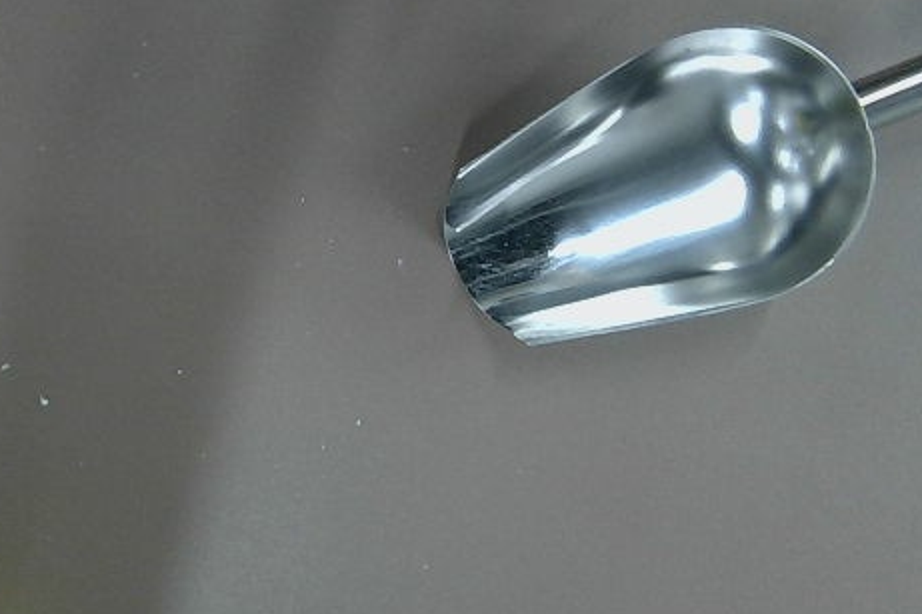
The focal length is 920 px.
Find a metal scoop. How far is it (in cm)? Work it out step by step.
Location: (667, 189)
Opposite edges: (715, 28), (769, 299)
Size in the image = sqrt((769 - 715)^2 + (299 - 28)^2) = 276 px
Real size ≈ 9.9 cm
Depth = focal length * real size / size in the image = 920 * 9.9 / 276 = 33.0 cm
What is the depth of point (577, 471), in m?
0.353
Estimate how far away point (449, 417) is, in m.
0.351
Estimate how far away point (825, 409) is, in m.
0.357
